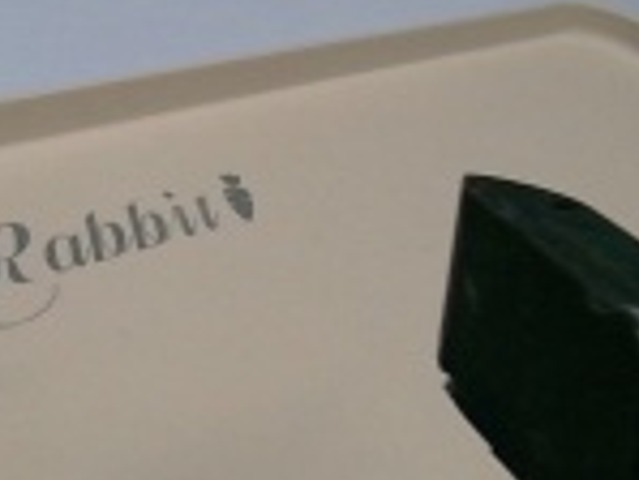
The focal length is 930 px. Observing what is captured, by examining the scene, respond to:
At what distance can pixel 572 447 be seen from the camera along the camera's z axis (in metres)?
0.090

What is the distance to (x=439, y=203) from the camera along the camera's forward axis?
0.992ft

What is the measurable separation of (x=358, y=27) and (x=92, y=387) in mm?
230

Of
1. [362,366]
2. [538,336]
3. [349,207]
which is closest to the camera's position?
[538,336]

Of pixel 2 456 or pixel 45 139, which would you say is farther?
pixel 45 139

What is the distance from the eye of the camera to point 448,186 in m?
0.311

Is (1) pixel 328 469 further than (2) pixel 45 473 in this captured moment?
Yes

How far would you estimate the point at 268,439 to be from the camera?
206mm

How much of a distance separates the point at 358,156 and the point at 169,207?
76 mm

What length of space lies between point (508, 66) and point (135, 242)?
210mm

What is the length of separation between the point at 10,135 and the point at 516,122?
0.192 m

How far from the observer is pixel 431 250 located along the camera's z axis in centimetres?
28.1

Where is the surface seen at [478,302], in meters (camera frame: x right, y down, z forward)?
(0.016, 0.007, 0.103)

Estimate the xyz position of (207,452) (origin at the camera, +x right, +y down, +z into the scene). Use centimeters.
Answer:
(-2.4, 4.5, 19.7)

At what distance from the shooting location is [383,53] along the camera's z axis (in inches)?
13.88

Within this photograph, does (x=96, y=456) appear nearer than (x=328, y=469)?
Yes

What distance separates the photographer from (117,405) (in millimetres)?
196

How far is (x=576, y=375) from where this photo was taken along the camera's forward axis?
0.089 meters

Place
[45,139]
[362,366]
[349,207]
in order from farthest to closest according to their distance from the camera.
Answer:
[349,207] > [45,139] > [362,366]

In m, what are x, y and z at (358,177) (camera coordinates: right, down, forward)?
(0.010, -0.019, 0.297)

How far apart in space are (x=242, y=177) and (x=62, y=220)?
0.202 feet

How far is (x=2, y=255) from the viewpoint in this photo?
0.216 meters

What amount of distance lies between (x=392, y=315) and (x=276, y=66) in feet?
0.342
